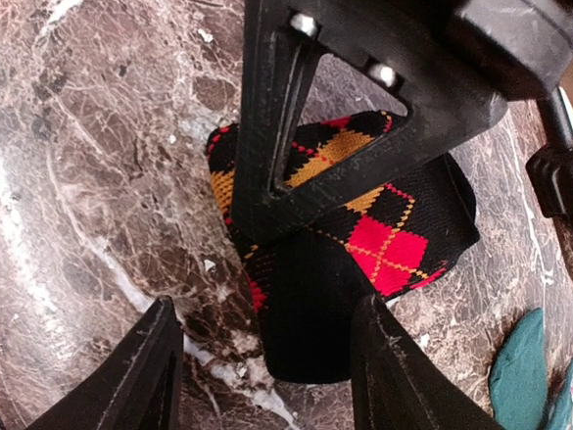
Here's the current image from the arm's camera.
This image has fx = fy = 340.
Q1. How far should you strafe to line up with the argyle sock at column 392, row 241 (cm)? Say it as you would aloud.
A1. five centimetres right

